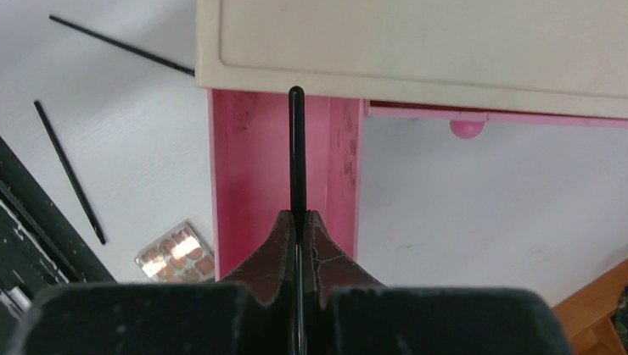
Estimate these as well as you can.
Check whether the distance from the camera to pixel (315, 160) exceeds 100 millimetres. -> yep
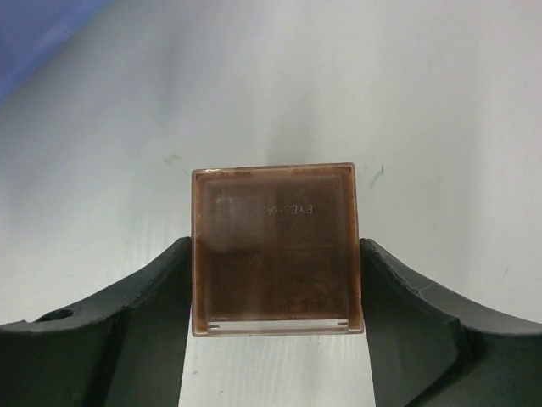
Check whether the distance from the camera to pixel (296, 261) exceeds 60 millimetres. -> yep
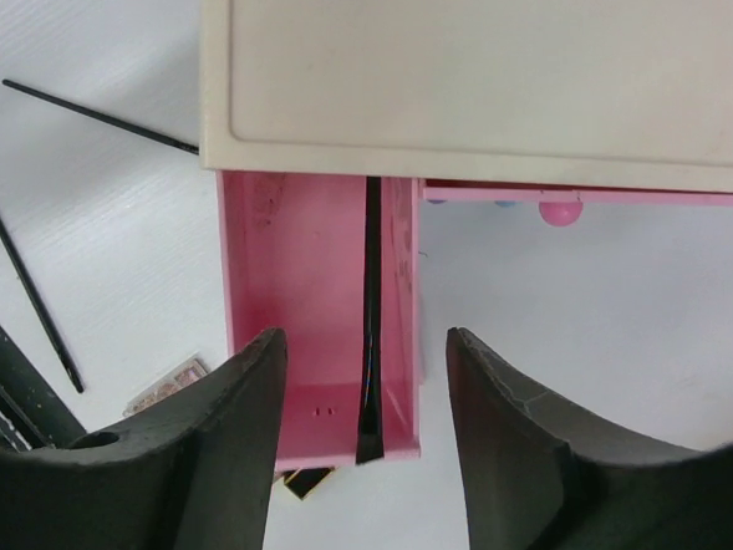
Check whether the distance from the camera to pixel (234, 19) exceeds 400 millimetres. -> nope
